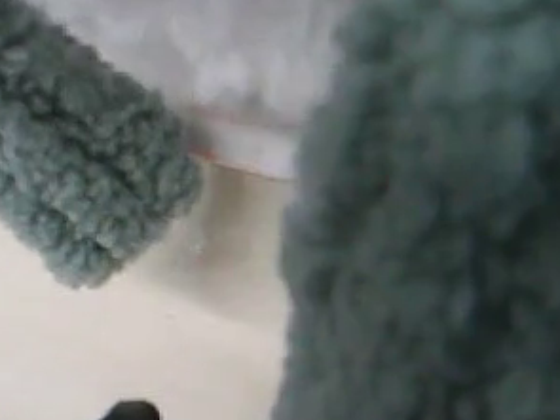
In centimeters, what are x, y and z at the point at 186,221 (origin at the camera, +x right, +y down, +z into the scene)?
(-1.9, 0.2, 18.6)

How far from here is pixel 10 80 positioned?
0.416 ft

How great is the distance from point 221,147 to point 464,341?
111 mm

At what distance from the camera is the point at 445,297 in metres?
0.08

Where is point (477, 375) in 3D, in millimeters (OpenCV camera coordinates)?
(17, 14, 79)

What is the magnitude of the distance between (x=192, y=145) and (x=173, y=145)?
3.1 cm

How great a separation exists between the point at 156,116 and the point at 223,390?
0.06 metres

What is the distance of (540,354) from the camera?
0.251ft

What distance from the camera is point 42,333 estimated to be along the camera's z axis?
7.92 inches

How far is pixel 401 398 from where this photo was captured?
8.1 centimetres

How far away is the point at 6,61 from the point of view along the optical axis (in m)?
0.12

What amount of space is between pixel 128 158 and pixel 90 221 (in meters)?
0.01

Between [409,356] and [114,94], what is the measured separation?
0.08 meters

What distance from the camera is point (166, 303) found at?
0.19 meters

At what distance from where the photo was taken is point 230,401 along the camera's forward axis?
18.0 centimetres

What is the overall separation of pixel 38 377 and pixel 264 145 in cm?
7.3

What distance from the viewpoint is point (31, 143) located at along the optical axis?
0.437ft

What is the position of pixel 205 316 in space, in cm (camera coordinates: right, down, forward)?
(-1.5, 2.1, 18.3)
